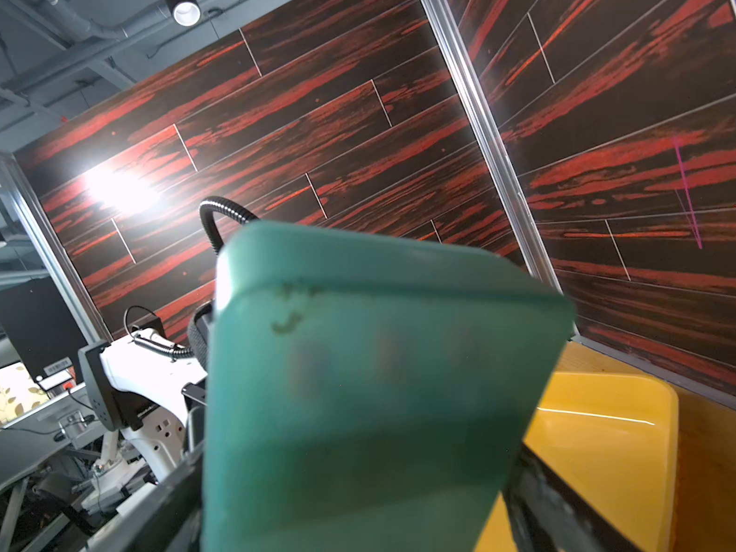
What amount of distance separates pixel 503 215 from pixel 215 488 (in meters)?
0.811

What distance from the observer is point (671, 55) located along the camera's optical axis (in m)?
0.356

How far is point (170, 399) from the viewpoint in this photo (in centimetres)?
34.6

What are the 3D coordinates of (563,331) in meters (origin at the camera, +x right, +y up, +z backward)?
(0.047, -0.012, -0.079)

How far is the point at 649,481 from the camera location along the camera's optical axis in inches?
16.07

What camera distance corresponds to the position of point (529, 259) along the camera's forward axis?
771 millimetres

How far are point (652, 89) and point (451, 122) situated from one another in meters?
0.397

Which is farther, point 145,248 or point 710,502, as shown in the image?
point 145,248

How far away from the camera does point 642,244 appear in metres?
0.500

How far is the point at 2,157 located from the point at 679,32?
116.6 cm

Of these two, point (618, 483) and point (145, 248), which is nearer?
point (618, 483)

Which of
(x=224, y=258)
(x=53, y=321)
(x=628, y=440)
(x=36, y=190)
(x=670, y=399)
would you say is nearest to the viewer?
(x=224, y=258)

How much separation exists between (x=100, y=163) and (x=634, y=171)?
1.006 meters

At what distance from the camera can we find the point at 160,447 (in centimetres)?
40.5

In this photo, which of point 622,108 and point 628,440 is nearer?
point 622,108

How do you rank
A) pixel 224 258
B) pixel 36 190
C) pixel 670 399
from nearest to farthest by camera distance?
pixel 224 258 < pixel 670 399 < pixel 36 190

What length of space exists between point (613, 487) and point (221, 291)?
21.96 inches

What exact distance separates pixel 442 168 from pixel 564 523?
745mm

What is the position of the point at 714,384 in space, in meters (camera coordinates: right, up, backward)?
(0.514, -0.150, -0.495)

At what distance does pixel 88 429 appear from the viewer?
76.1cm

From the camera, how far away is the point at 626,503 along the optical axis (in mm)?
399

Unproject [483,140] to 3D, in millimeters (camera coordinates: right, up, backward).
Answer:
(263, 291, -732)

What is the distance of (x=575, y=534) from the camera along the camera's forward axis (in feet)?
0.227
